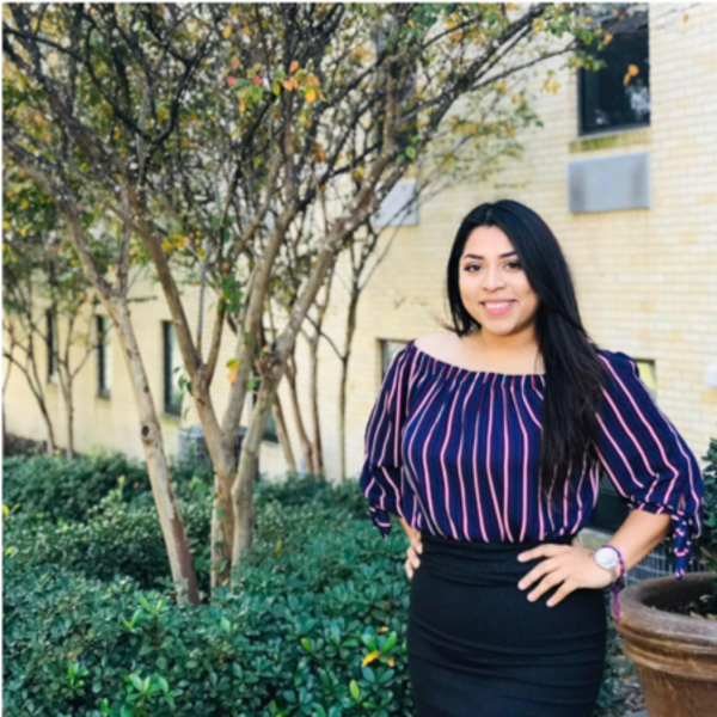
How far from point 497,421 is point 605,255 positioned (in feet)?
21.3

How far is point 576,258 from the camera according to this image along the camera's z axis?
9195 mm

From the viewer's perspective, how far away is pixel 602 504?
927 cm

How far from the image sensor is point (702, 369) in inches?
318

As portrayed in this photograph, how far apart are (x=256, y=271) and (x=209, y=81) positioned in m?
1.72

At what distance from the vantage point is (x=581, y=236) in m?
9.16

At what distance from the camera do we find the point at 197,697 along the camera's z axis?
4191 mm

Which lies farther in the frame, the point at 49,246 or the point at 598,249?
the point at 49,246

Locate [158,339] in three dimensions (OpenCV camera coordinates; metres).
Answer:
(-3.13, -0.29, 16.33)

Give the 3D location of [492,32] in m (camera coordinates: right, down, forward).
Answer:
(0.80, -1.94, 6.21)

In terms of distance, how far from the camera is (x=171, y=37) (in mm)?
5875

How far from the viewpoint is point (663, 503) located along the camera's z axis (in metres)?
2.69

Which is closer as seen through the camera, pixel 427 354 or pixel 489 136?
pixel 427 354

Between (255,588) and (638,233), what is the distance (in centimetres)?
499

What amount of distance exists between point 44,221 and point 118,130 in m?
4.01

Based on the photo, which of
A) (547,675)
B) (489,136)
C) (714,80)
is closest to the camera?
(547,675)

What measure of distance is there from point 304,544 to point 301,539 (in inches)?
8.7

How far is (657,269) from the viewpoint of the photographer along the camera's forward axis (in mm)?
8391

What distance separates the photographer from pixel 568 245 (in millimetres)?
9250

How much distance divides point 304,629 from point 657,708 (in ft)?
4.87

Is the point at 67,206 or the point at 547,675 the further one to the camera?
the point at 67,206

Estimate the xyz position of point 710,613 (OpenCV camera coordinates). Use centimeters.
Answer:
(137, 99, 406)

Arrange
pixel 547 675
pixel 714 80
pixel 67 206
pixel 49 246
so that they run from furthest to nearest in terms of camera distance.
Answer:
pixel 49 246 > pixel 714 80 > pixel 67 206 > pixel 547 675
